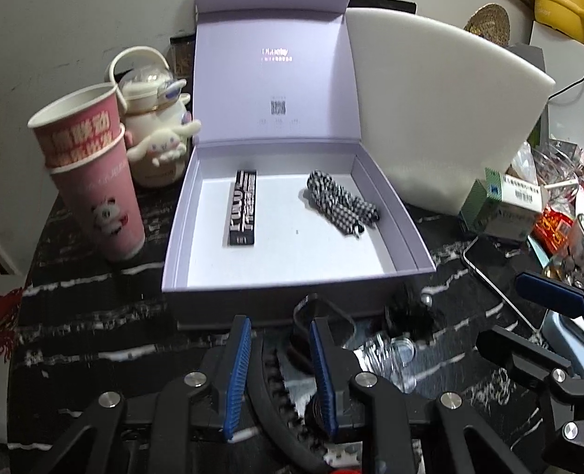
Let me know the depth of the surface at (453, 237). Report lengths in inches. Number only. -> 13.3
How far is the surface at (216, 223) from me, looking through this camera in inches? Number only. -> 12.6
The surface at (204, 31) — depth in inches? Number only. -> 12.7
Camera-to-surface at (240, 92) range in inches? Number only. -> 13.4
What's the depth of the surface at (449, 205) in this frame in inches? Number only. -> 14.1
The surface at (294, 134) is how far from the camera in inches? Number only. -> 14.1
Quick one: depth of the surface at (398, 135) in inches? Number only. -> 13.5
